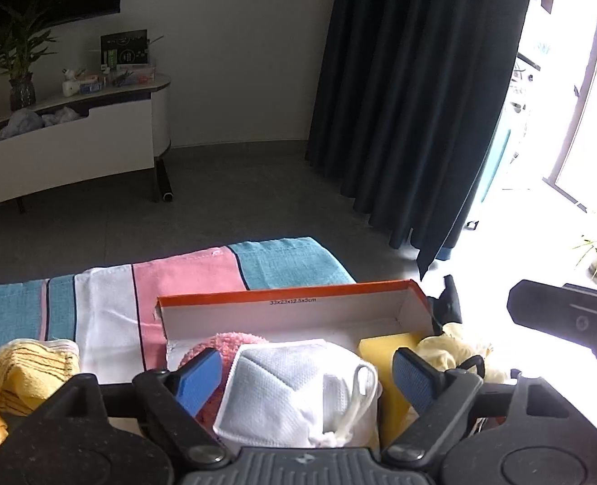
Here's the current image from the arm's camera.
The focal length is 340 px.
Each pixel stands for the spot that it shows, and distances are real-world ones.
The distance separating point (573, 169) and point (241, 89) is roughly 7.3 feet.
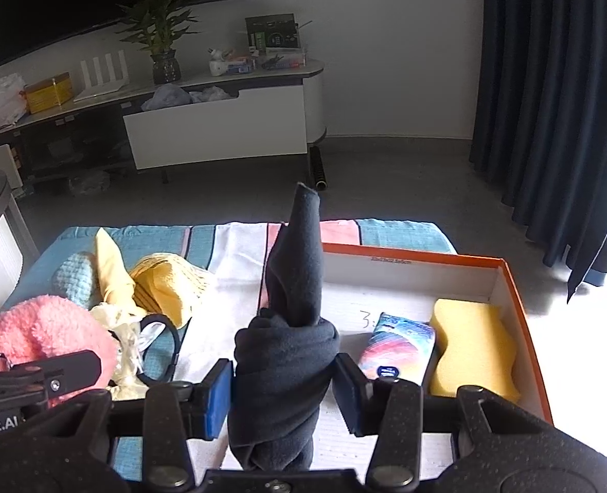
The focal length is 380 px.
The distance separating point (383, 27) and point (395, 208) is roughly 2.5 feet.
